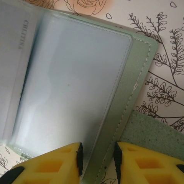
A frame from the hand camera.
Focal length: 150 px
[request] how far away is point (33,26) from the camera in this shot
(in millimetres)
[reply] 99 mm
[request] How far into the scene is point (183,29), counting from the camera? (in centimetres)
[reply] 8.2 cm
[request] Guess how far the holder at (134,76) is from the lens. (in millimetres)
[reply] 87 mm
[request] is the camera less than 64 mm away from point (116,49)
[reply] no
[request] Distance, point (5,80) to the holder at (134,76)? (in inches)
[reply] 3.3 in
